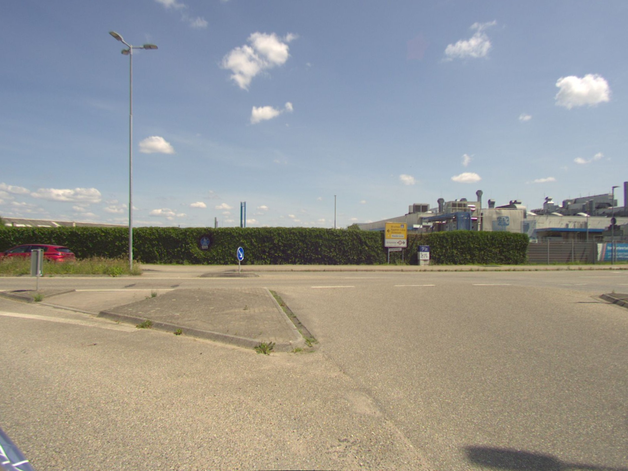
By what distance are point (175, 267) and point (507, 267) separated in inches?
967

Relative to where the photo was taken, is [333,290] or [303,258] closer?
[333,290]

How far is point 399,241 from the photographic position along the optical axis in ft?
93.4

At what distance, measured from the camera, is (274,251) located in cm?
2655

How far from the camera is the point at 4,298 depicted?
10.5 metres

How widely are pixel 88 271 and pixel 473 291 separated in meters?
15.3

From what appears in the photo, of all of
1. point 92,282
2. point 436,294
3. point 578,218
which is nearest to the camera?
point 436,294

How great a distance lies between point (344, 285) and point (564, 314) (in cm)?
784

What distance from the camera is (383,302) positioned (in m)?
10.1

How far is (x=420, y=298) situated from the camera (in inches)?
432

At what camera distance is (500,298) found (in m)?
11.0

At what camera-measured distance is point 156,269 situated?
24.3 meters

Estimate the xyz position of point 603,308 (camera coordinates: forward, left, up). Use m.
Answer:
(9.14, -6.55, -1.60)

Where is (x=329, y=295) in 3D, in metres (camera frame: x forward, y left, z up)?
(11.89, -0.45, -1.75)

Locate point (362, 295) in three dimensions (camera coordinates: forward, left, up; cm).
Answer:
(1183, -146, -174)

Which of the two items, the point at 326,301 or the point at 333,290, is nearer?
the point at 326,301

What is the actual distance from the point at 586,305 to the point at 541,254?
26339mm

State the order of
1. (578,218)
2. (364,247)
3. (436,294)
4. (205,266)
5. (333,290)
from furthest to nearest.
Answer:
(578,218) > (364,247) > (205,266) > (333,290) > (436,294)

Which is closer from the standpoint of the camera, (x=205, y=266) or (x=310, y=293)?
(x=310, y=293)

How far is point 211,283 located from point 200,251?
1144 centimetres

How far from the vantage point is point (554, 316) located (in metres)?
8.10

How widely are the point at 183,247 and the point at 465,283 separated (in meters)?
17.6

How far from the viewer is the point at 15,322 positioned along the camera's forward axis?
7.43 metres
